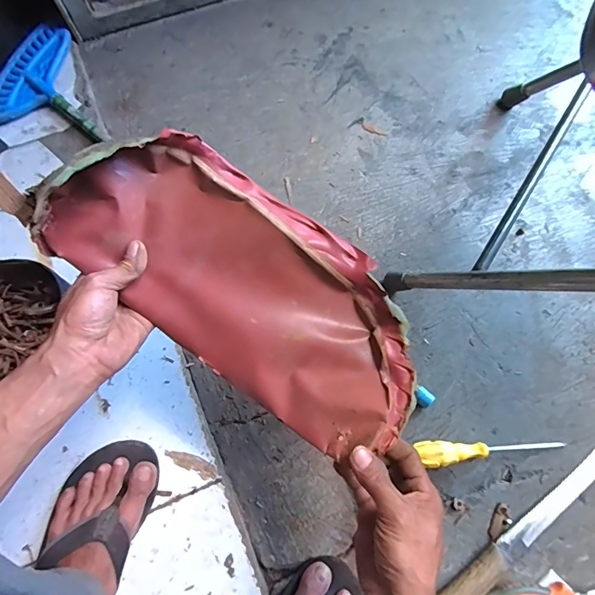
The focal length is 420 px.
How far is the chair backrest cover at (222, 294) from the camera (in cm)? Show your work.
Edges: (52, 172), (406, 424)
Physical size parallel to the image plane ≈ 41.6 cm
Size in the image = sqrt((406 - 52)^2 + (424 - 172)^2) = 435 px
Depth = focal length * physical size / size in the image = 420 * 41.6 / 435 = 40.2 cm
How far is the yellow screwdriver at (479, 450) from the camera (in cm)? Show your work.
Edges: (412, 445), (566, 445)
Physical size parallel to the image plane ≈ 20.8 cm
Size in the image = 566 - 412 = 154 px
Depth = focal length * physical size / size in the image = 420 * 20.8 / 154 = 56.7 cm
